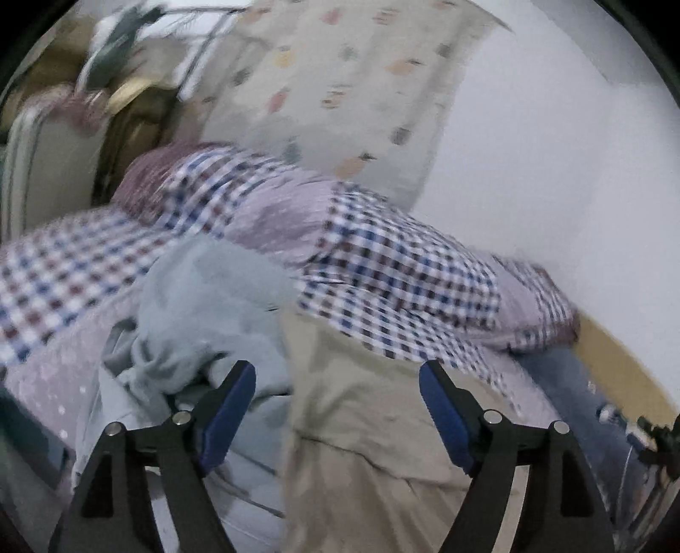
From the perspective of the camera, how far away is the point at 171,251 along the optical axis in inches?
12.83

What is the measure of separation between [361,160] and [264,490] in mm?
1148

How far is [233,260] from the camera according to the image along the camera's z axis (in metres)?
0.377

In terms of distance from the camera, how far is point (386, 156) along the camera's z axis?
1017 millimetres

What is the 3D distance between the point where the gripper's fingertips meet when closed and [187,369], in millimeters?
129

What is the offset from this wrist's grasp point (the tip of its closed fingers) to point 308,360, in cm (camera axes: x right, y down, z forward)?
(-2.8, 3.4, 13.9)

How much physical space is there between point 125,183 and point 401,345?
0.854 meters

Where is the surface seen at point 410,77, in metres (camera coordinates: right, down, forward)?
(0.346, -0.993, 0.851)

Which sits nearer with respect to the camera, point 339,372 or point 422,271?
point 339,372

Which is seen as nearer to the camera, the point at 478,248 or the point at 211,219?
the point at 211,219

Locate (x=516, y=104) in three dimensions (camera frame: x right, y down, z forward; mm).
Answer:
(946, -992, 836)

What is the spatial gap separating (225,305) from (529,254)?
59.51 inches

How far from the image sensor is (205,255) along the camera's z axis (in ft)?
1.121

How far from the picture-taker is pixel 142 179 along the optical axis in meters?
0.508

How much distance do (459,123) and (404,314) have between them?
37.78 inches

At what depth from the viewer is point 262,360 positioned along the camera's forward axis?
24.1 cm

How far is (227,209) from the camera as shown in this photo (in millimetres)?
597

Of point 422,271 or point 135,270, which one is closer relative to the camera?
point 135,270

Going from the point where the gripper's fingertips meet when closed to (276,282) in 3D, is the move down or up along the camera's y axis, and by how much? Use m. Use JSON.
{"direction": "up", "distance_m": 0.056}

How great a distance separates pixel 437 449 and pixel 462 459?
0.318 meters

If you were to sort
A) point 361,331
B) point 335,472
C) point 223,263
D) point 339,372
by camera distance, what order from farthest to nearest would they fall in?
point 361,331, point 223,263, point 339,372, point 335,472

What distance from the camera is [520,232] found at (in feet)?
3.650

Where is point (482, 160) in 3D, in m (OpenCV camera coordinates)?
(0.706, -0.647, 0.990)

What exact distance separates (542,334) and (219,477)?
3.757 feet

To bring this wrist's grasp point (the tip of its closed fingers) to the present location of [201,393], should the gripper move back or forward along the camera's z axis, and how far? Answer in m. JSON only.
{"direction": "forward", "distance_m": 0.075}

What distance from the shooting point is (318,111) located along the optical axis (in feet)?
3.070

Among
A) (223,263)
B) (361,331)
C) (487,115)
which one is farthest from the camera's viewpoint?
(487,115)
